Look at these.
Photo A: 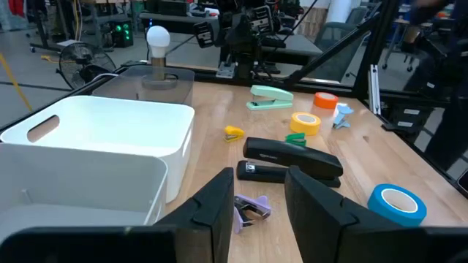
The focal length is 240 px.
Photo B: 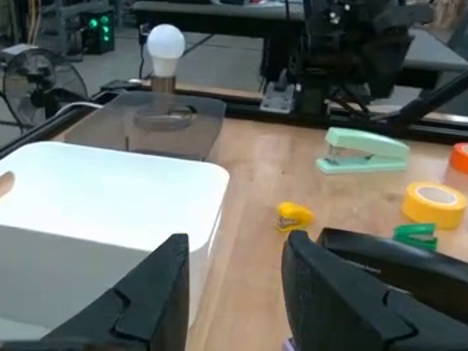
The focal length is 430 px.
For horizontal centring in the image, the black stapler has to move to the left.
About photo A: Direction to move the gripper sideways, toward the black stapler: right.
